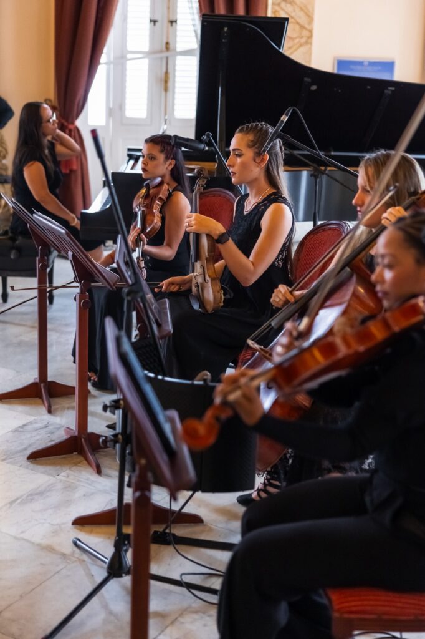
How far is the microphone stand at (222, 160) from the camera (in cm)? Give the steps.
Edges: (204, 134), (243, 193)
Actual span parallel to the image plane ≈ 33.8 cm
Span in pixels = √((243 - 204)² + (193 - 134)²) = 71 px
Focal length ≈ 710 px
Distance from the camera = focal length × actual span / span in pixels = 710 × 33.8 / 71 = 338.0 cm
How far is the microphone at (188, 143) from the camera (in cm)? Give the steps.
Edges: (172, 141), (208, 148)
Actual span parallel to the image plane ≈ 15.5 cm
Span in pixels = √((208 - 172)² + (148 - 141)²) = 37 px
Distance from the camera = focal length × actual span / span in pixels = 710 × 15.5 / 37 = 297.4 cm
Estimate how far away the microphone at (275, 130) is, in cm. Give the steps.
Edges: (290, 107), (263, 154)
Actual span parallel to the image plane ≈ 19.2 cm
Span in pixels = √((290 - 263)² + (154 - 107)²) = 54 px
Distance from the camera = focal length × actual span / span in pixels = 710 × 19.2 / 54 = 252.4 cm
